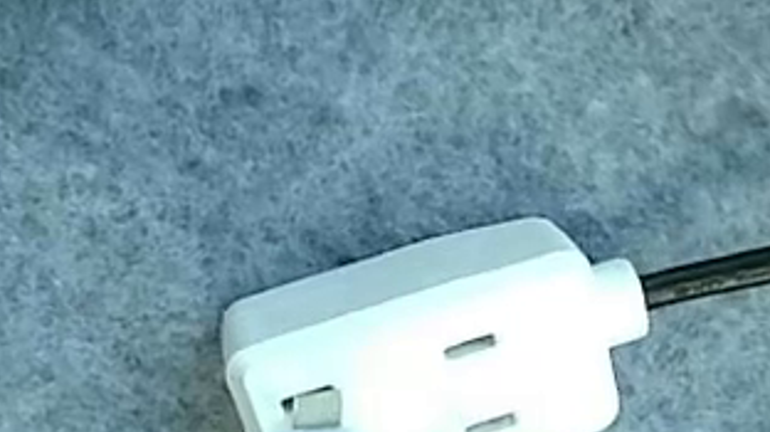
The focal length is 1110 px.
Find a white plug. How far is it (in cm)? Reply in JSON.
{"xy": [460, 349], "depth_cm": 13.5}
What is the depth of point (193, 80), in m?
0.139
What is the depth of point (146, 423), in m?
0.154
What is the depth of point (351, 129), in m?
0.143
